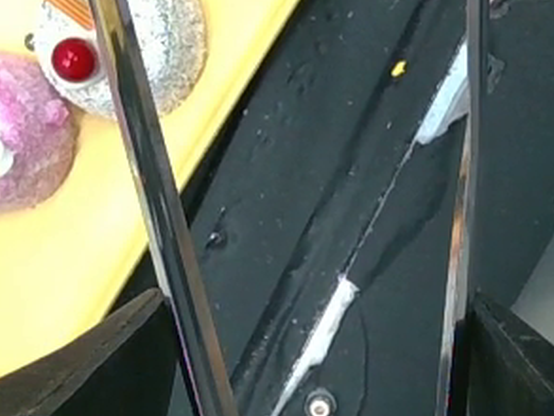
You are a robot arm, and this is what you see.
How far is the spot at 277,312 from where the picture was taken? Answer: around 11.1 in
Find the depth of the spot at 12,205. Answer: around 10.3 in
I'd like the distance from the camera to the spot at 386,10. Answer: around 10.2 in
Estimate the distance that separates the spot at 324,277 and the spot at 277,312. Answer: around 0.9 in
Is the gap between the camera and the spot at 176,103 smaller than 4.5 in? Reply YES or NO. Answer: NO
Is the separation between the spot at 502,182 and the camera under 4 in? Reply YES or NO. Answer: NO
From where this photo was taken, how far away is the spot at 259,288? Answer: around 11.1 in
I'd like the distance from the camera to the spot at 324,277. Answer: around 11.0 in
